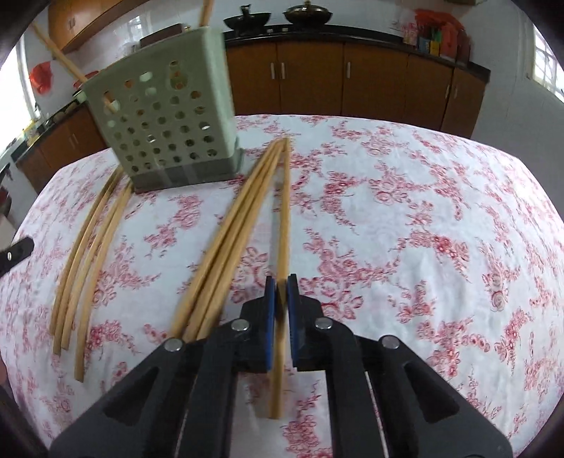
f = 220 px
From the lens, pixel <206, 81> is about 13 centimetres away.
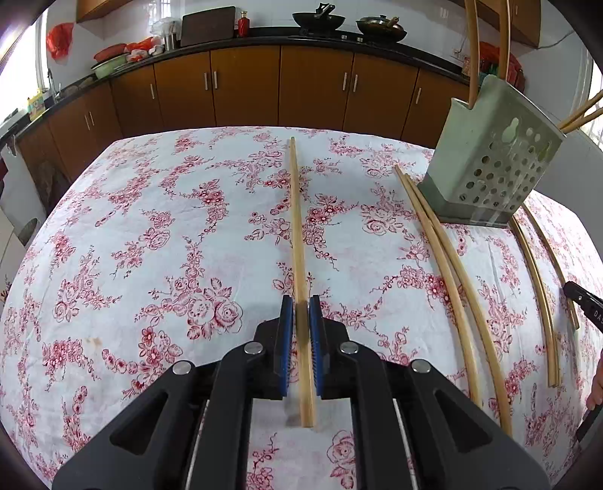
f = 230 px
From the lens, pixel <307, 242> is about 16 centimetres away.
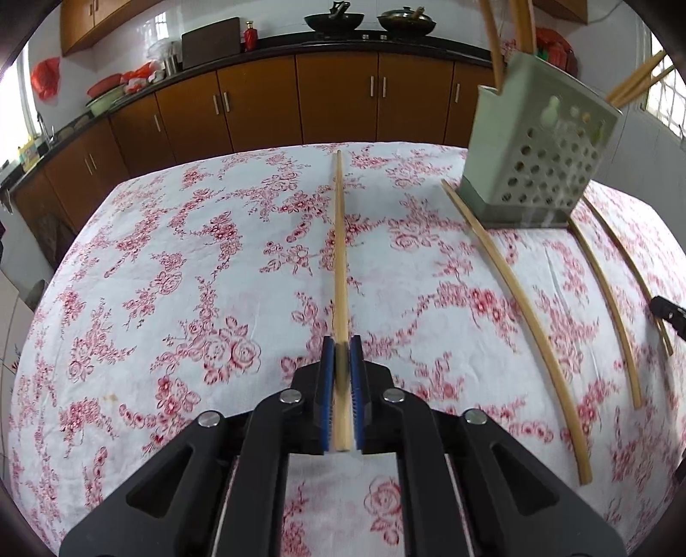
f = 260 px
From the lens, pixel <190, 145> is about 114 centimetres away.
